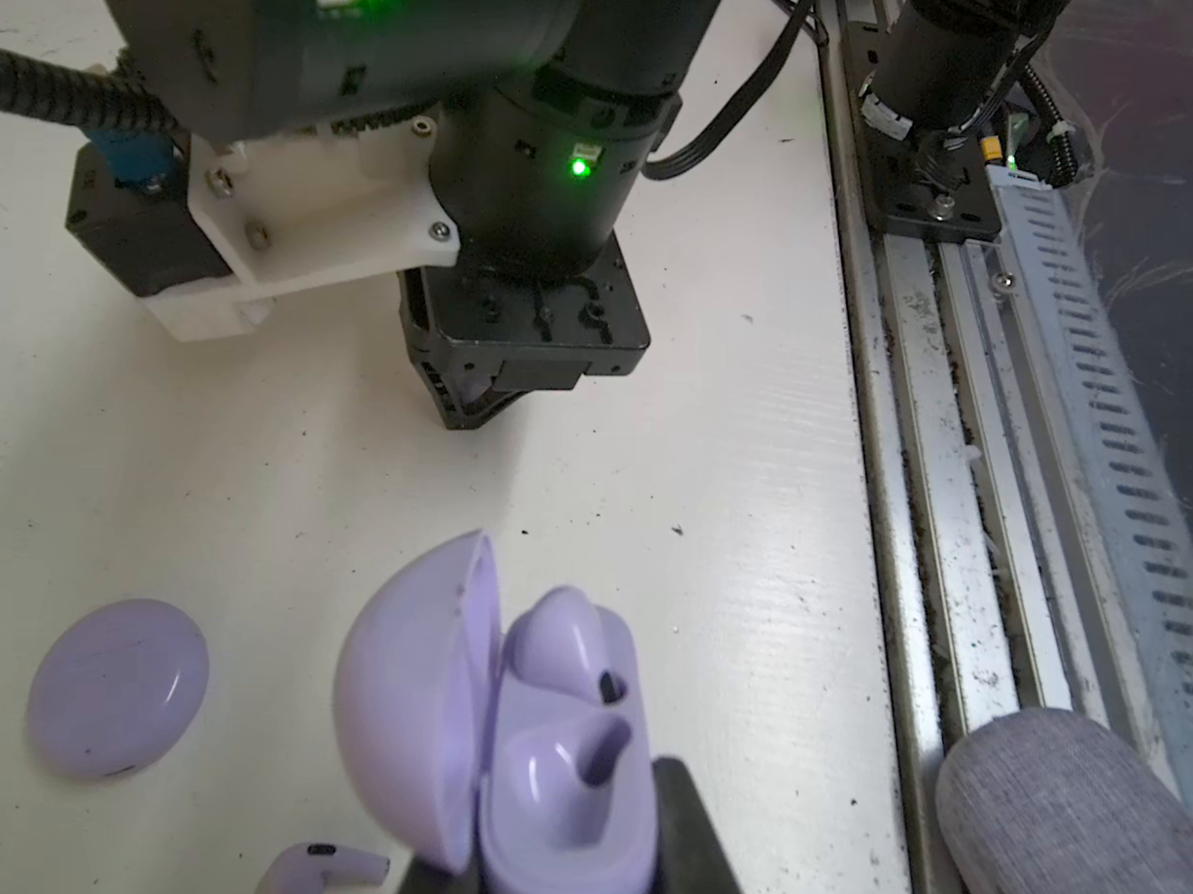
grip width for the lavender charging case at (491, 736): 0.045 m
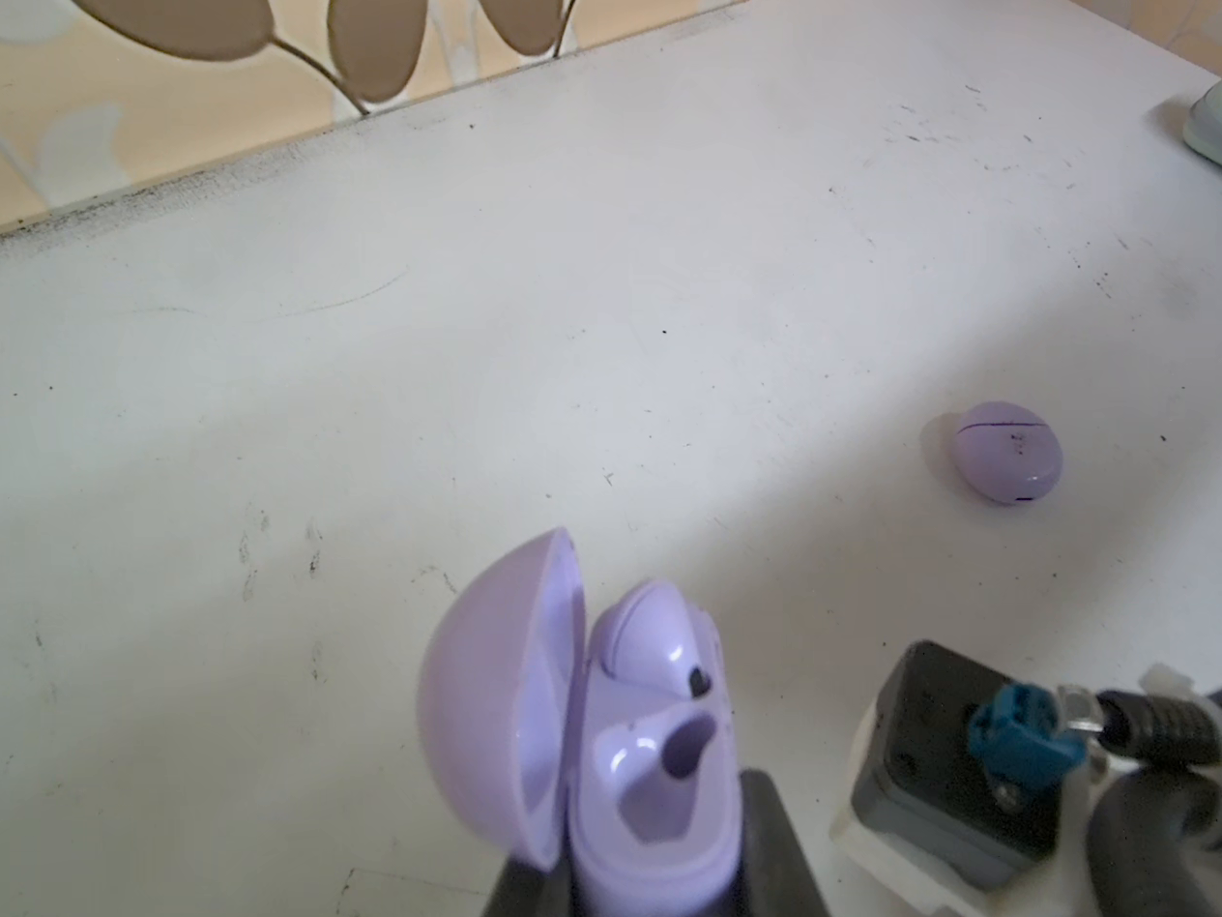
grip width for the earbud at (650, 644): 0.014 m
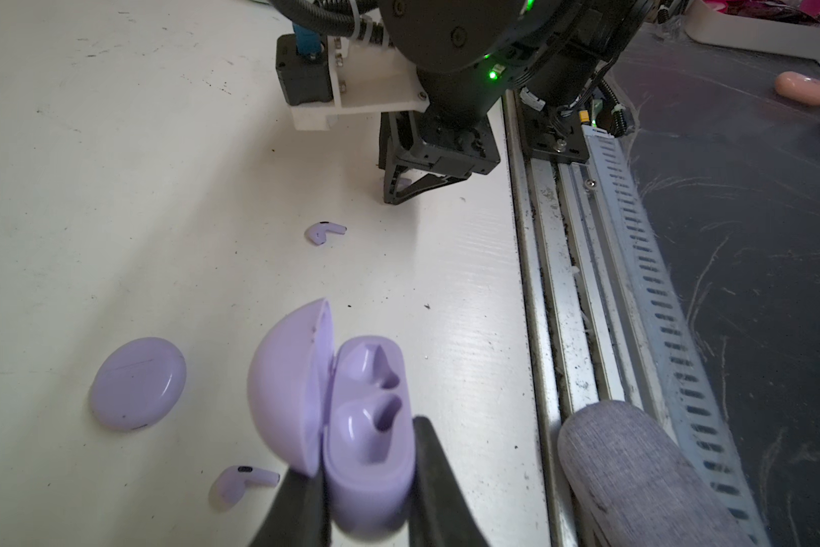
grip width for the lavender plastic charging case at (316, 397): 0.046 m
